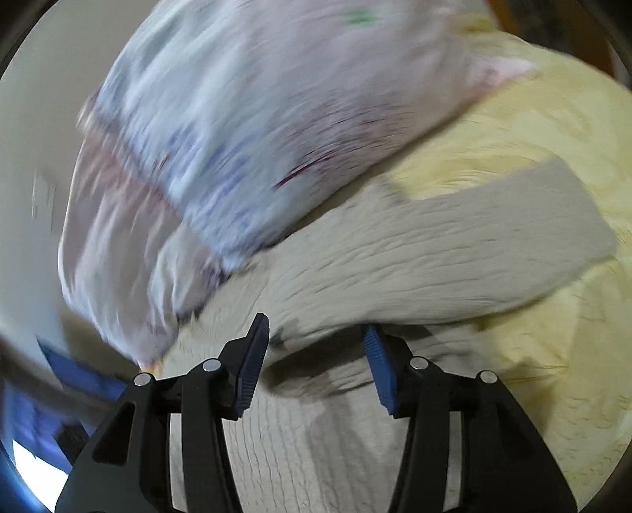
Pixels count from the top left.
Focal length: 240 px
Estimate how far from the lens the spot at (409,181) is. Answer: Roughly 19.6 cm.
I want to know how far the spot at (163,360) is from the camera. Answer: Roughly 43.8 cm.
the spot at (489,348) or the spot at (191,147) nearer to camera Answer: The spot at (489,348).
Of the spot at (189,243) and the spot at (394,437), which has the smaller depth? Answer: The spot at (394,437).
